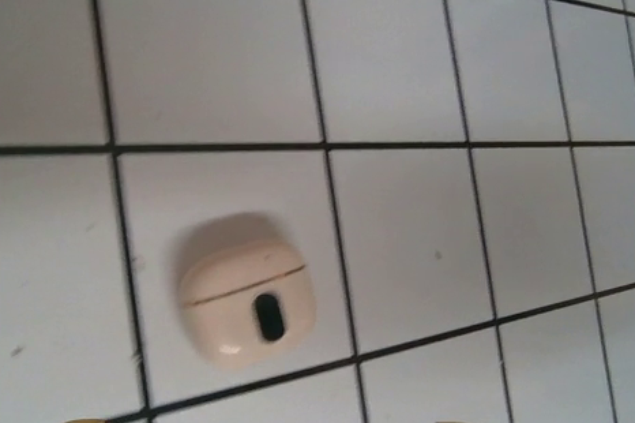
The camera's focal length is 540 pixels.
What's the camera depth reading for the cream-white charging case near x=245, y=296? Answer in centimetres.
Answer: 19.9
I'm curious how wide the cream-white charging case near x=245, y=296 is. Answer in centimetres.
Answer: 5.2
